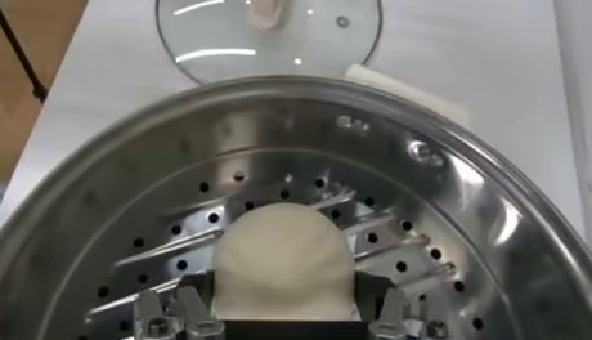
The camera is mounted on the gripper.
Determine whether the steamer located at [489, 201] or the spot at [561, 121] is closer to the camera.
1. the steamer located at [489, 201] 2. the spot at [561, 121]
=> 1.
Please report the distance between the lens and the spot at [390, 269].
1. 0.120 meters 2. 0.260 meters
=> 2.
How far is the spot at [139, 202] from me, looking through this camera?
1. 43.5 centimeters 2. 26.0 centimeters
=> 2.
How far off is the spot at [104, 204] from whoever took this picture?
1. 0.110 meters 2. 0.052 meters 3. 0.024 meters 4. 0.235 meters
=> 4.
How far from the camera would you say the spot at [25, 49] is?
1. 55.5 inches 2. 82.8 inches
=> 1.
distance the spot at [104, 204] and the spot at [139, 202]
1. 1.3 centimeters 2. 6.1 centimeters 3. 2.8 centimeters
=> 3.
